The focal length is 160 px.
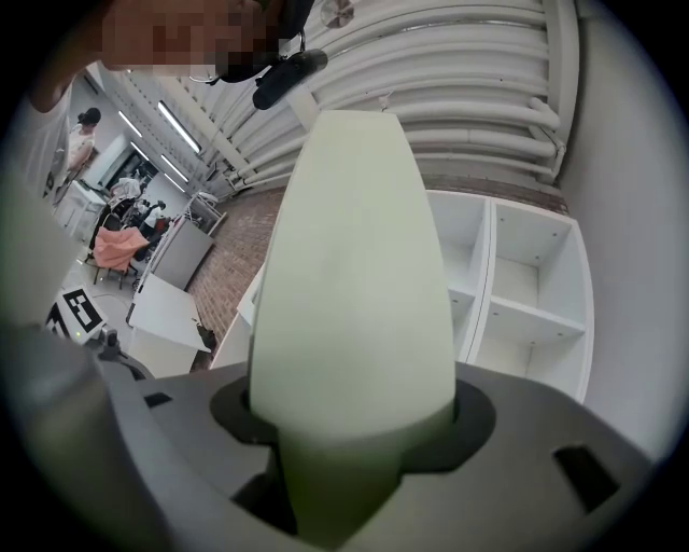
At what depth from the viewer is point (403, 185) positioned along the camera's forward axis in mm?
69

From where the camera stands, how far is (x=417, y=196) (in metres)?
0.067

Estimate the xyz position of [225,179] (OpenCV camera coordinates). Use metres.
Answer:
(-2.348, -1.831, 2.427)

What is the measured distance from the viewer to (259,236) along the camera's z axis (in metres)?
1.446

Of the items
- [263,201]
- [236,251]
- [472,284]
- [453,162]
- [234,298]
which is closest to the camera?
[472,284]

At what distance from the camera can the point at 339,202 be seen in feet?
0.212

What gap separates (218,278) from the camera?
4.774 feet

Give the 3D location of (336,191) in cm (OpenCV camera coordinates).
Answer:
(-0.5, -3.7, 6.7)

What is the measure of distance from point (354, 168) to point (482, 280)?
36.5 centimetres

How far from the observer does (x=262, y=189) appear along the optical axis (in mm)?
2288

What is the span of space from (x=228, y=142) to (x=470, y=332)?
349.8 centimetres

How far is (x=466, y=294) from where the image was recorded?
11.84 inches

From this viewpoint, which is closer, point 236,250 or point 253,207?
point 236,250

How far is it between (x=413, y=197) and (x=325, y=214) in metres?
0.040

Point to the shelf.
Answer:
(517, 291)

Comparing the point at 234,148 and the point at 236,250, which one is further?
the point at 234,148

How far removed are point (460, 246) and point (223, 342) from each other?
1018 millimetres

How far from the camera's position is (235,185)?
2372 millimetres
